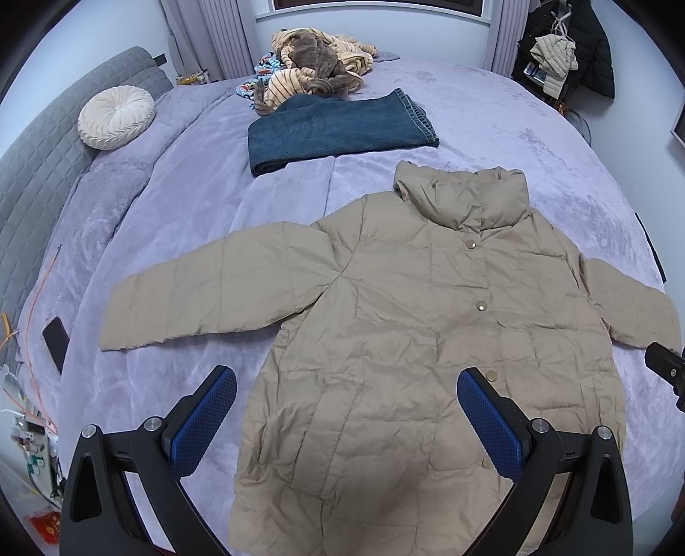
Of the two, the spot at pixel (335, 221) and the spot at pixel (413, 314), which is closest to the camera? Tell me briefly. Closer: the spot at pixel (413, 314)
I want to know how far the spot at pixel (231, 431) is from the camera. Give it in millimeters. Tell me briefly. It's 281 millimeters away.
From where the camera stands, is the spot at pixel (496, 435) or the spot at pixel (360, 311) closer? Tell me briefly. The spot at pixel (496, 435), by the look of it.
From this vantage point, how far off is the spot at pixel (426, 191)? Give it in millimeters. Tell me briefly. I'd say 359 millimeters.
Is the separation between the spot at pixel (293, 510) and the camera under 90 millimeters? No.
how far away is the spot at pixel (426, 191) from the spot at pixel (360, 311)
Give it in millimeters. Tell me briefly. About 205 millimeters.
